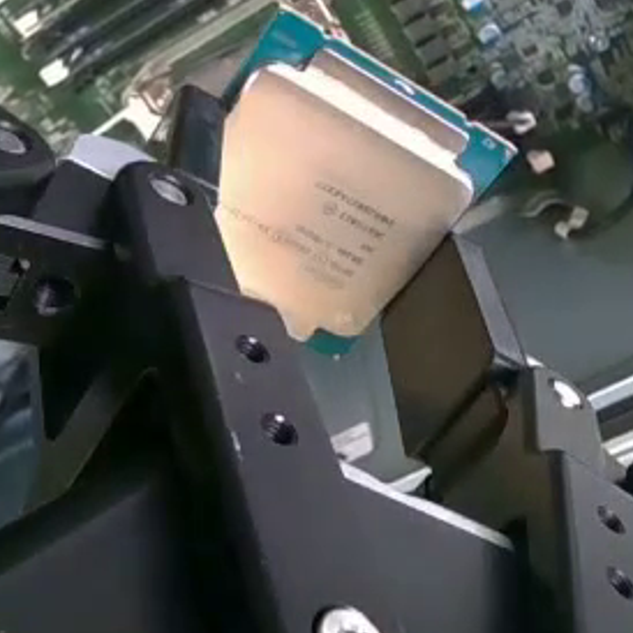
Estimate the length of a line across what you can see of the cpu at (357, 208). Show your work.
Actual span ≈ 4.0 cm
Edges: (225, 124), (429, 255)
Apparent span = √((429 - 225)² + (255 - 124)²) = 242 px
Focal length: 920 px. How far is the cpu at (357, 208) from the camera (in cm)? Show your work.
Depth = focal length × actual span / apparent span = 920 × 4.0 / 242 = 15.2 cm
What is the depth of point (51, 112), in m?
0.381
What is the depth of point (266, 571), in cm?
6.5
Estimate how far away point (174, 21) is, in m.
0.359
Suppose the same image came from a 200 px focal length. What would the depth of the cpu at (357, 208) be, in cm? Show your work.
Depth = focal length × actual span / apparent span = 200 × 4.0 / 242 = 3.3 cm
